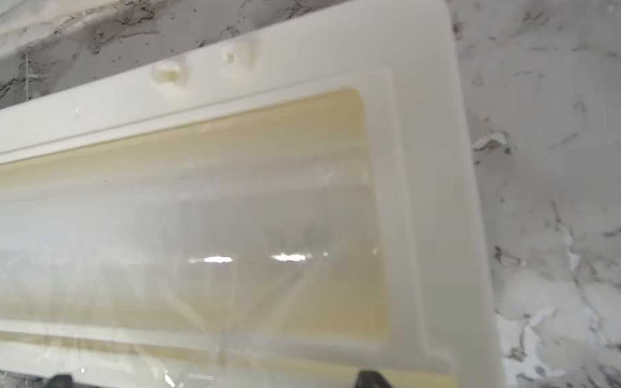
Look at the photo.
Question: the depth at point x=566, y=249?
Answer: 17.0 centimeters

Question: Determine the distance from point x=210, y=94 to point x=570, y=67.
Answer: 11.9 centimeters

Question: How big is the depth gap between point x=184, y=29 and point x=21, y=140?
Answer: 6.7 centimeters

Question: I'm checking: point x=210, y=94 further than 29 centimeters from the camera? Reply YES or NO.
Answer: NO

Question: Which is the far one, point x=75, y=124 or point x=570, y=67?
Answer: Point x=570, y=67

